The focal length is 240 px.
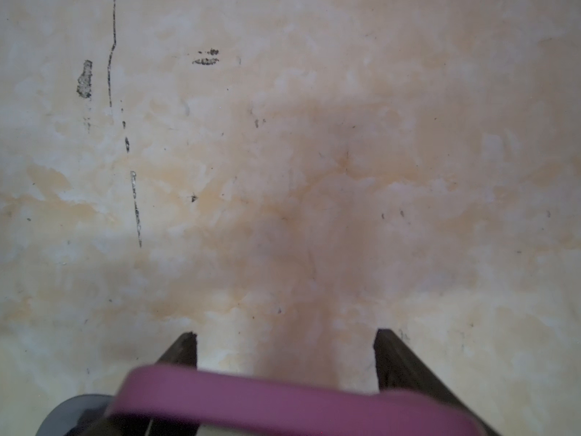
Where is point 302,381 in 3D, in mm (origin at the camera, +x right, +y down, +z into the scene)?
(7, 86, 139)

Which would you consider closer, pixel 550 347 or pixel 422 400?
pixel 422 400

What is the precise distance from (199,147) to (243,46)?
6.4cm

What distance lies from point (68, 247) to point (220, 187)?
0.320ft

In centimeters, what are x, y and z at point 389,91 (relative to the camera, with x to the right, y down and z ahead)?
(5.9, -7.1, 14.7)

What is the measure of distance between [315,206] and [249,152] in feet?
0.162

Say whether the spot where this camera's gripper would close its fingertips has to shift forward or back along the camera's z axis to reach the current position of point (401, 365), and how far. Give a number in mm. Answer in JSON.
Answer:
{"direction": "back", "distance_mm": 22}

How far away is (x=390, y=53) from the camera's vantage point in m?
0.148

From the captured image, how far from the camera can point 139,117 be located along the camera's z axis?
14.6 cm

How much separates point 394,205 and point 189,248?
123mm

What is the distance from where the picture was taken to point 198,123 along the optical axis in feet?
0.479

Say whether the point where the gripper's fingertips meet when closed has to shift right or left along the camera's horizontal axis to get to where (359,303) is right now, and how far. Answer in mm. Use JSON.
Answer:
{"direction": "right", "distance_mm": 41}

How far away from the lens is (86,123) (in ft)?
0.478

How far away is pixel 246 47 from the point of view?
0.148 meters

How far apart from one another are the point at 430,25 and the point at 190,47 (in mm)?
147

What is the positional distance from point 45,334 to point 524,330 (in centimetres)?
27.6

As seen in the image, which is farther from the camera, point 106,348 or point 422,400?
point 106,348

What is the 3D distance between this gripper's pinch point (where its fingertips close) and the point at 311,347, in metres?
0.050

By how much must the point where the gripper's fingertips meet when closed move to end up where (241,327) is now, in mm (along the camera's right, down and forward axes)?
(-26, 10, 45)

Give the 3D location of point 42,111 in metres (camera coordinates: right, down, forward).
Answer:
(-0.154, -0.061, 0.146)

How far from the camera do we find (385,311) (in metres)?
0.141

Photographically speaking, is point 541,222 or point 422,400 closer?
point 422,400

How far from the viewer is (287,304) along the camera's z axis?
14.1cm

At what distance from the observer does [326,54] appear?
148 millimetres

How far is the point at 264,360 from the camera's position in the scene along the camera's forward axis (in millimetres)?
140
